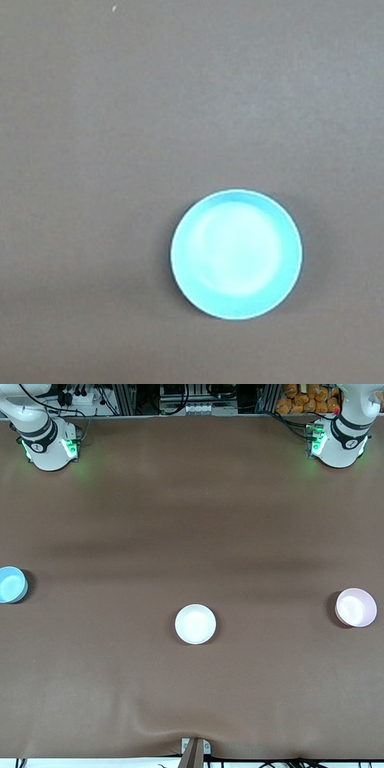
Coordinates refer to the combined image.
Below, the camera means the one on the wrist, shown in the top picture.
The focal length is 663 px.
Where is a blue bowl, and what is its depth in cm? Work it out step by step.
Pixel: (238, 255)
Edge pixels: (170, 255), (302, 255)
Size in the image = 302 - 170 = 132 px
Real size: about 12.4 cm
Distance = focal length * real size / size in the image = 663 * 12.4 / 132 = 62.3 cm
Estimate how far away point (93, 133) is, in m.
0.62
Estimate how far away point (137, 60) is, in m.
0.61
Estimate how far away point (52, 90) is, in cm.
61.8
